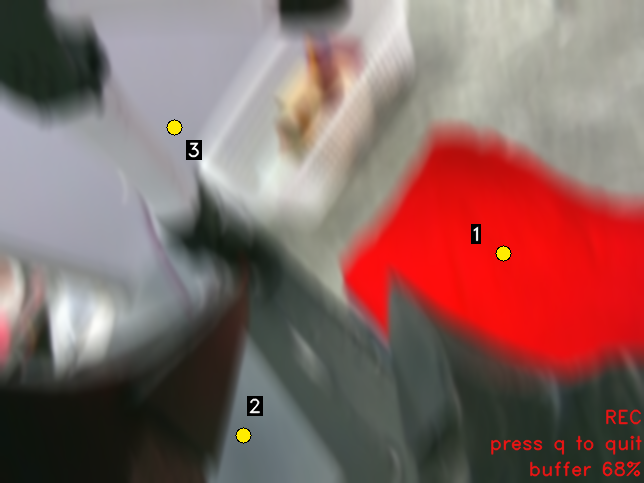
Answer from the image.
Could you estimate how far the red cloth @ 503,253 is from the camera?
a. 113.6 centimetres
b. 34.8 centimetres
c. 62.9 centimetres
b
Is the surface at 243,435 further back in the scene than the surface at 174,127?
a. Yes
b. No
b
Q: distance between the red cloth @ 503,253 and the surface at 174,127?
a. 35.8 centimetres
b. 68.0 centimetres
b
